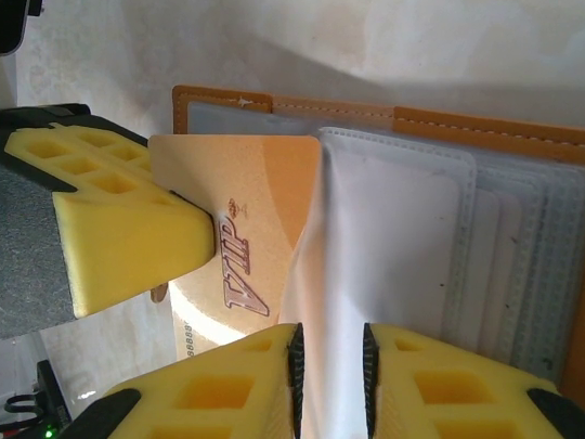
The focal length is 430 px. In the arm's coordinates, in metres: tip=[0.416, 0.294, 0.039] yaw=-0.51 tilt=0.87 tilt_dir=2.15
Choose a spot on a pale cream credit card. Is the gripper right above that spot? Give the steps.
Pale cream credit card: at (252, 201)
Spot straight below the gripper: (362, 332)
Offset right in the image: about -0.031 m
Offset up in the image: about 0.029 m
Image right, in the arm's axes = (cos(yaw), sin(yaw)) = (cos(-0.51), sin(-0.51)) = (0.873, -0.488)
Image up, in the arm's axes = (-sin(yaw), cos(yaw)) = (0.488, 0.873)
Move = offset right * image right + offset up * image up = -0.031 * (0.873, -0.488) + 0.029 * (0.488, 0.873) = (-0.013, 0.040) m
New position = tip + move = (0.416, 0.294) + (-0.013, 0.040) = (0.403, 0.334) m
Distance to move = sqrt((-0.013)^2 + 0.040^2) = 0.042 m
Lined up (within 0.02 m)? 0.042 >= 0.02, so no
